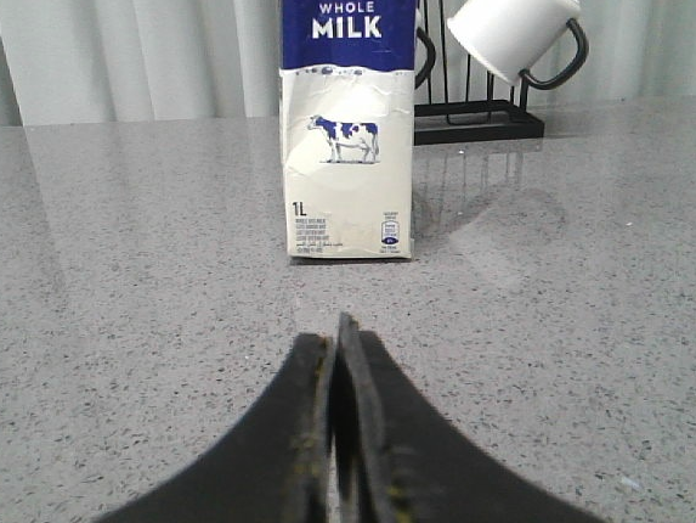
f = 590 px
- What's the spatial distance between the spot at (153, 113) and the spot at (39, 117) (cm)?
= 14.4
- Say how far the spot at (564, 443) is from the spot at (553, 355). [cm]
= 5.5
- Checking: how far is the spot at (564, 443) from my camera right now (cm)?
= 22.2
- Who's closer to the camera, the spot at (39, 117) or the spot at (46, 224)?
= spot at (46, 224)
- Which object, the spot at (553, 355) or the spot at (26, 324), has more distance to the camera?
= spot at (26, 324)
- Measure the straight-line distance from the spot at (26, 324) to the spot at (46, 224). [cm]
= 15.6
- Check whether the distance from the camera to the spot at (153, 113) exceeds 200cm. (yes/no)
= No
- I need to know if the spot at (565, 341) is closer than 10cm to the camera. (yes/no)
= No
